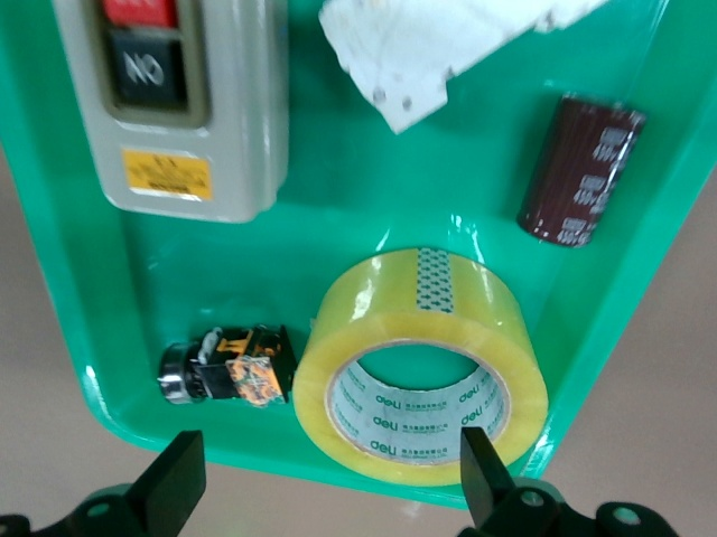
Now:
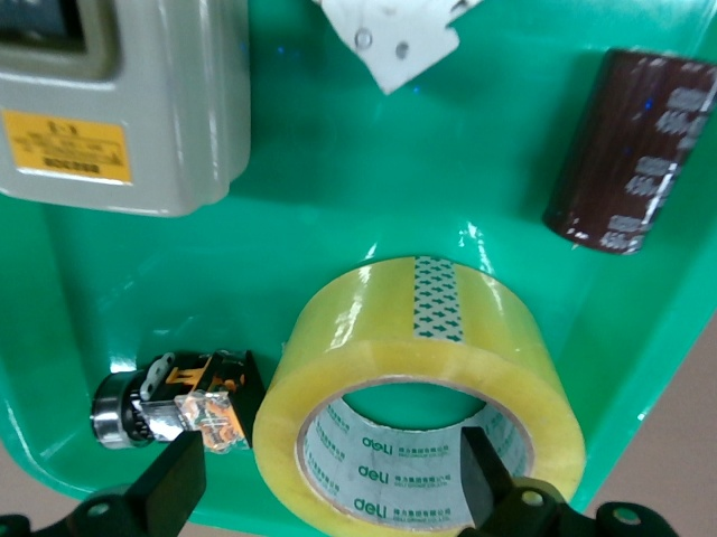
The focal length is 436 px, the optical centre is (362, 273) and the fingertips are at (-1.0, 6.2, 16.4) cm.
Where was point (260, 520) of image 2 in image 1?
[291, 464]
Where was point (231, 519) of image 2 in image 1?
[267, 464]
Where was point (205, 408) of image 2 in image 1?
[250, 371]
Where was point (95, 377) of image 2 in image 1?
[156, 348]
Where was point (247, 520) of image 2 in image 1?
[280, 464]
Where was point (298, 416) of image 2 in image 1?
[328, 372]
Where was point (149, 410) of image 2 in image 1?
[205, 372]
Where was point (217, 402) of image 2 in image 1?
[260, 365]
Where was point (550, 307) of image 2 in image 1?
[527, 287]
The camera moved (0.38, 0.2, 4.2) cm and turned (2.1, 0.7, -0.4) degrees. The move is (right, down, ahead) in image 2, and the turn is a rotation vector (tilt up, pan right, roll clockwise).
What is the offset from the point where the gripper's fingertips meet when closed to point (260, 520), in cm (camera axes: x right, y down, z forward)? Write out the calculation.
Same point in image 1: (291, 464)
Lens distortion: small
Corrected for the turn = (291, 464) rotated by (-2.1, -0.7, 0.4) degrees = (283, 483)
Parallax in y = 483 - 520 = -37 px
Pixels from centre = 483 - 273 = 210 px
Depth = (focal length · move down - pixels from centre · move ahead) / parallax = (436 · 0.2 - 210 · 4.2) / (-37) = (87.2 - 882) / (-37) = -794.8 / (-37) = 21.5 cm
Right of the camera ≈ -5.1 cm
Down from the camera ≈ 12.4 cm
Offset = (right, down, depth) - fingertips = (-5.1, 12.4, 21.5) - (-1.0, 6.2, 16.4) = (-4.1, 6.2, 5.1) cm
Would closing now pinch that exact spot? no
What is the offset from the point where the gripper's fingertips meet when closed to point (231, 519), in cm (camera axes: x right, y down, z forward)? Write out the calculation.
Same point in image 1: (267, 464)
Lens distortion: small
Corrected for the turn = (267, 464) rotated by (-2.1, -0.7, 0.4) degrees = (258, 483)
Parallax in y = 483 - 519 = -36 px
Pixels from centre = 483 - 273 = 210 px
Depth = (focal length · move down - pixels from centre · move ahead) / parallax = (436 · 0.2 - 210 · 4.2) / (-36) = (87.2 - 882) / (-36) = -794.8 / (-36) = 22.1 cm
Right of the camera ≈ -6.7 cm
Down from the camera ≈ 12.7 cm
Offset = (right, down, depth) - fingertips = (-6.7, 12.7, 22.1) - (-1.0, 6.2, 16.4) = (-5.7, 6.5, 5.7) cm
Would closing now pinch that exact spot? no
